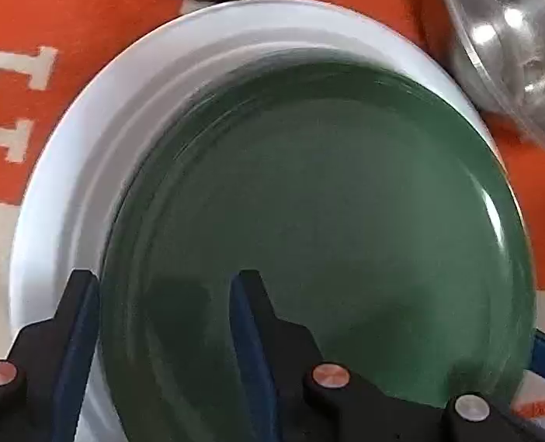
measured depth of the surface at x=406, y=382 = 17.8 cm
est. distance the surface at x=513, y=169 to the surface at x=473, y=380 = 13.0 cm
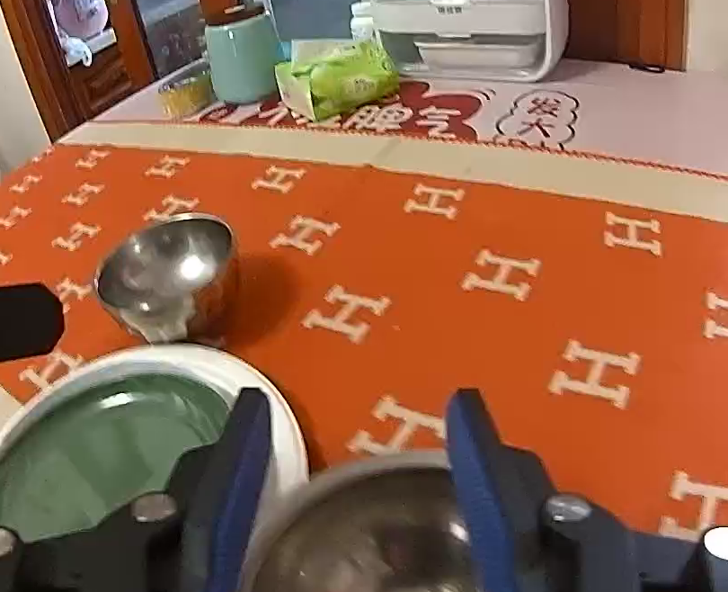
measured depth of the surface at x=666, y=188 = 43.5 cm
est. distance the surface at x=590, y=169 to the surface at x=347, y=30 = 59.7 cm
